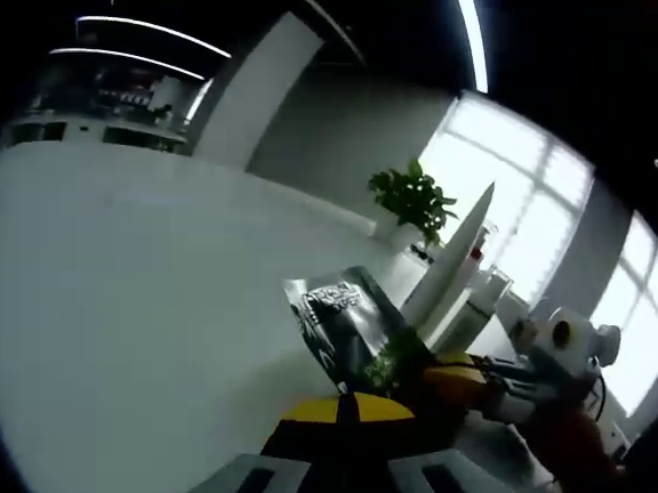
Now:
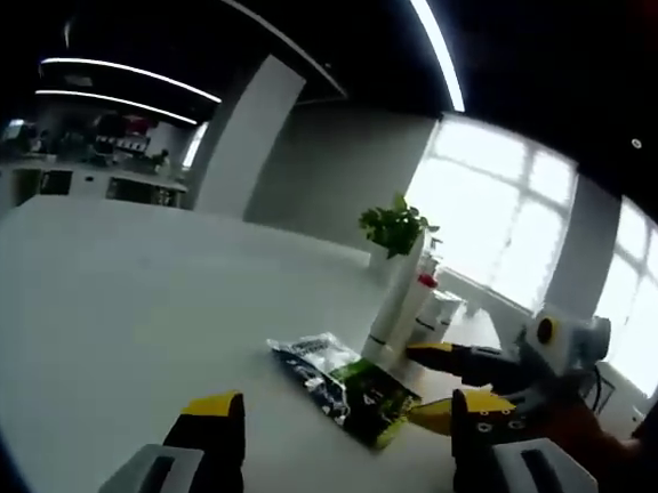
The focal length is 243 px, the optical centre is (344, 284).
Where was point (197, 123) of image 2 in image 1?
[204, 79]
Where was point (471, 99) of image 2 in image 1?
[494, 83]
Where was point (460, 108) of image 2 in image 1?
[483, 90]
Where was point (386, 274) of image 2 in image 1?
[398, 244]
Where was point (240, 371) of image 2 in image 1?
[200, 374]
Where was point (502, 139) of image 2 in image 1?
[521, 128]
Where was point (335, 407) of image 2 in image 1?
hidden
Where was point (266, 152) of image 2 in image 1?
[273, 109]
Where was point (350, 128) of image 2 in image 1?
[363, 94]
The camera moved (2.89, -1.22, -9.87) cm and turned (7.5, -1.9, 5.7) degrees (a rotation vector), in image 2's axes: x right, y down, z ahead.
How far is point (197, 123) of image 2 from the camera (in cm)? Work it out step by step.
Same point in image 1: (204, 79)
Lens distortion: too large to triangulate
Depth by eye ≈ 380.0 cm
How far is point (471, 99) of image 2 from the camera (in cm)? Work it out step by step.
Same point in image 1: (494, 83)
Lens distortion: too large to triangulate
Depth by eye ≈ 188.6 cm
